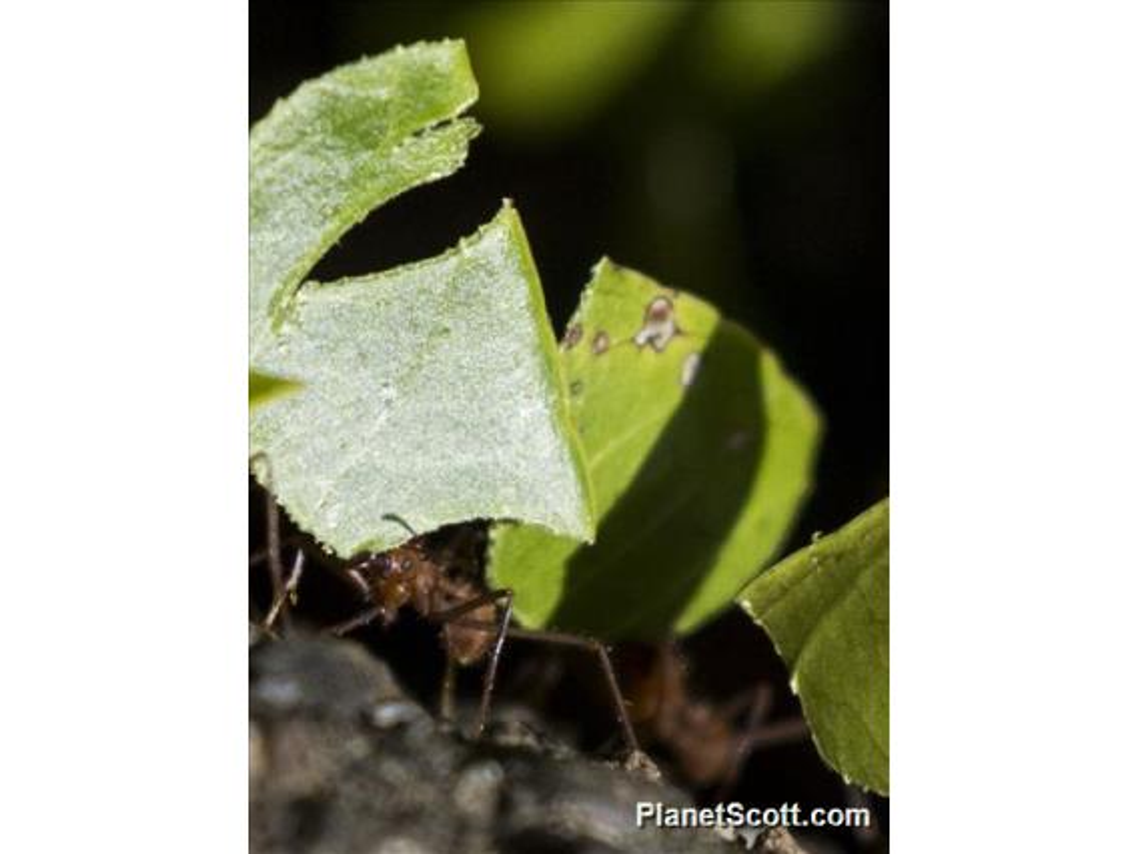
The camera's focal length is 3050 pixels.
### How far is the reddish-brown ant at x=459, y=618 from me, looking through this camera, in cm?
14.0 cm.

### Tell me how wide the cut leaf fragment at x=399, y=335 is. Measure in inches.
0.5 in

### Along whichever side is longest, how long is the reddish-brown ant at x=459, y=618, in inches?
Around 0.7 in, longest side.

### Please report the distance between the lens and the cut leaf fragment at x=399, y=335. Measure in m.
Maybe 0.135 m.

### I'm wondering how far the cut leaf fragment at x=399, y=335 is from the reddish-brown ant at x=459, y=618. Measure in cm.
Around 1.4 cm.

